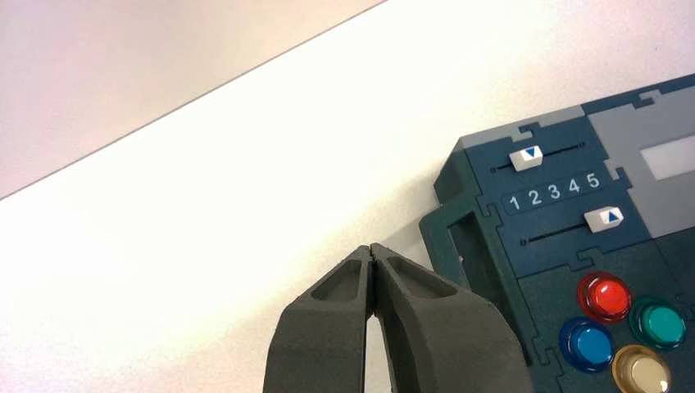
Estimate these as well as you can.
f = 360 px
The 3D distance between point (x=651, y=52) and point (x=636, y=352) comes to thirty-three centimetres.
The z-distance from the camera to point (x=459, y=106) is thirty-six centimetres.
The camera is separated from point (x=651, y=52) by thirty-seven centimetres.
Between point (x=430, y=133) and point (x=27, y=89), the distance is thirty-eight centimetres.
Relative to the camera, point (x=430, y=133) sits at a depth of thirty-six centimetres.
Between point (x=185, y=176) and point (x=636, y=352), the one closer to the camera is point (x=636, y=352).
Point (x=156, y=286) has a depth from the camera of thirty-two centimetres.
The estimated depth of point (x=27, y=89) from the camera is thirty-two centimetres.
